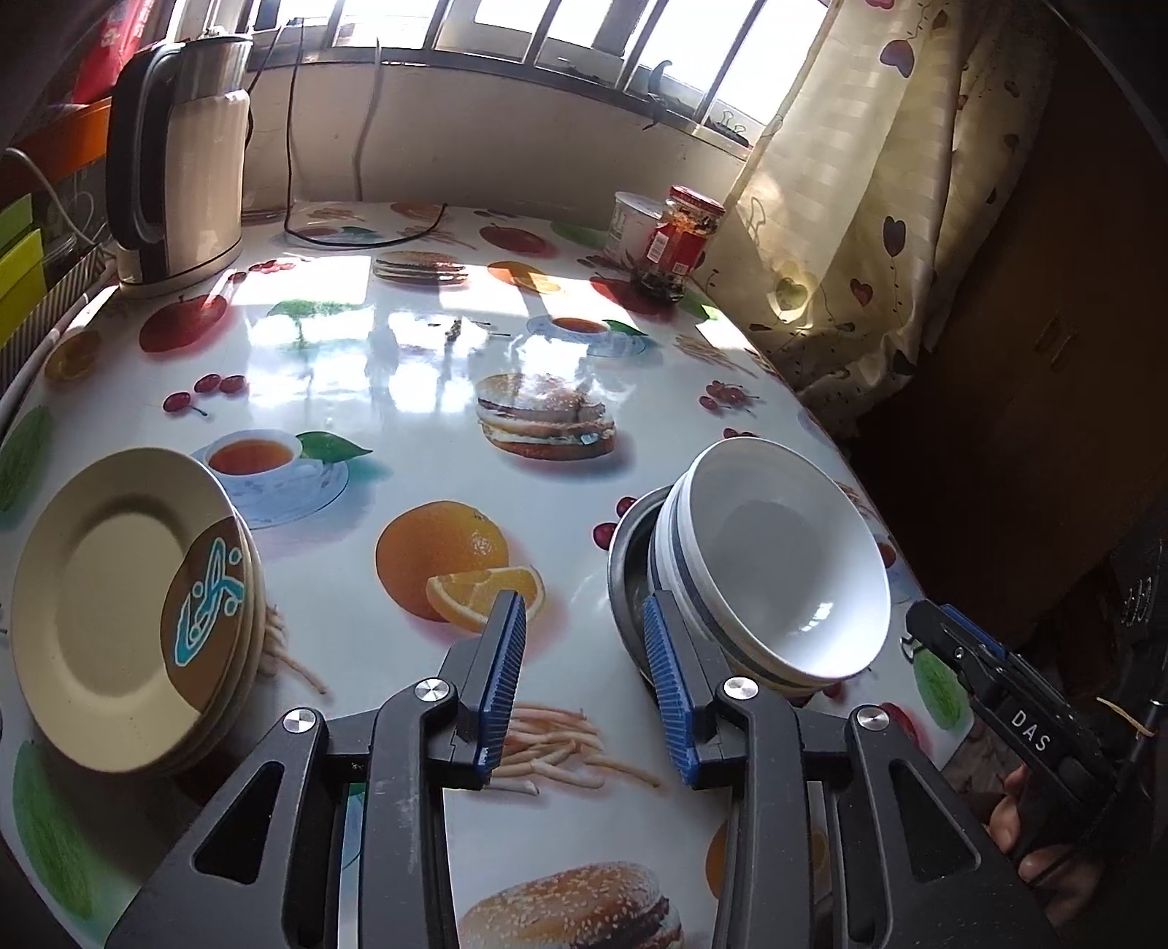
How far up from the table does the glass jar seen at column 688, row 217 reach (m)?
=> 0.129
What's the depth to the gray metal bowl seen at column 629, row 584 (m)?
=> 0.181
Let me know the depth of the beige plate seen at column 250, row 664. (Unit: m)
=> 0.125
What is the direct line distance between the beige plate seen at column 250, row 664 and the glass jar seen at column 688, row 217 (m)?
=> 0.495
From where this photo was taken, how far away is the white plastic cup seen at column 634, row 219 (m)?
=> 0.458
